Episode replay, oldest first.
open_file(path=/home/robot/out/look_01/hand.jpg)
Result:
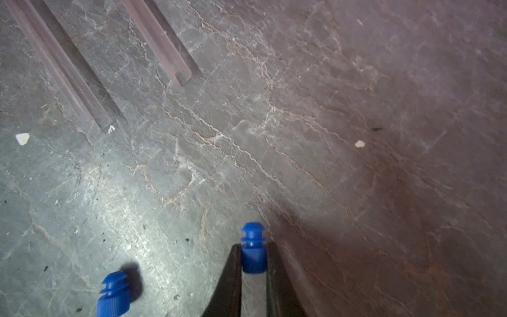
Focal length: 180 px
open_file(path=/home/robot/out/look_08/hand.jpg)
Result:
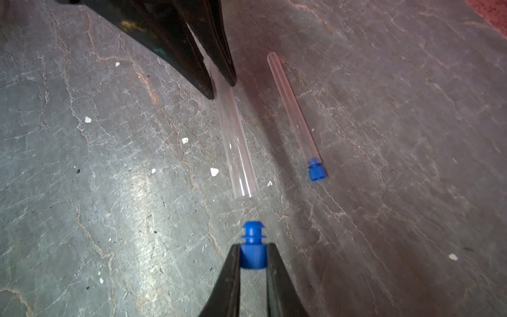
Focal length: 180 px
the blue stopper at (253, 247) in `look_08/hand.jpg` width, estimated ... 1.2 cm.
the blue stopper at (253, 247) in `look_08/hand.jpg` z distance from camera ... 8.8 cm.
